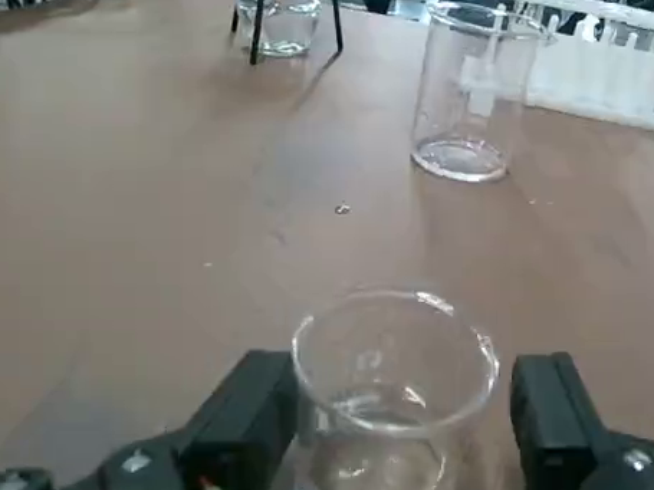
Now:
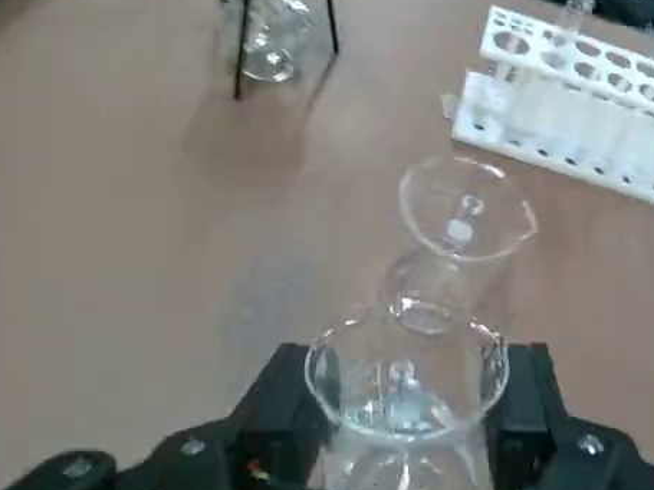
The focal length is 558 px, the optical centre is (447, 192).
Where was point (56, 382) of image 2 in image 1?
[77, 191]
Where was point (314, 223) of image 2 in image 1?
[335, 123]
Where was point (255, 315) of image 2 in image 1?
[284, 165]
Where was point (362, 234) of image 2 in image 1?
[384, 130]
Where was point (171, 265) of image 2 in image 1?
[196, 136]
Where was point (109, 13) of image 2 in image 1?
[133, 23]
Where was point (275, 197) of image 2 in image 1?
[295, 109]
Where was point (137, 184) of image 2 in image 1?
[160, 96]
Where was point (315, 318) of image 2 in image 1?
[346, 170]
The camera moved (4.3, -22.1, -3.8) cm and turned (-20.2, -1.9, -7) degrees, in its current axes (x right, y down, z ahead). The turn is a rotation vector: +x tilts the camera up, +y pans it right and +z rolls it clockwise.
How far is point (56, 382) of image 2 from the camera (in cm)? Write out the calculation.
In image 1: (77, 191)
Lens distortion: small
With the camera's turn undone = (77, 191) rotated by (20.2, 1.9, 7) degrees = (90, -60)
Shift in y = -60 - 382 = -442 px
Pixels from centre = -60 - 192 = -252 px
Depth = (focal length * move down - pixels from centre * move ahead) / shift = (558 * (-22.1) - (-252) * (-3.8)) / (-442) = (-12331.8 - 957.6) / (-442) = -13289.4 / (-442) = 30.1 cm
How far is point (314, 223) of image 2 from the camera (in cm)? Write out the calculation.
In image 1: (335, 123)
Lens distortion: small
With the camera's turn undone = (335, 123) rotated by (20.2, 1.9, 7) degrees = (365, -108)
Shift in y = -108 - 223 = -331 px
Pixels from centre = -108 - 192 = -300 px
Depth = (focal length * move down - pixels from centre * move ahead) / shift = (558 * (-22.1) - (-300) * (-3.8)) / (-331) = (-12331.8 - 1140) / (-331) = -13471.8 / (-331) = 40.7 cm
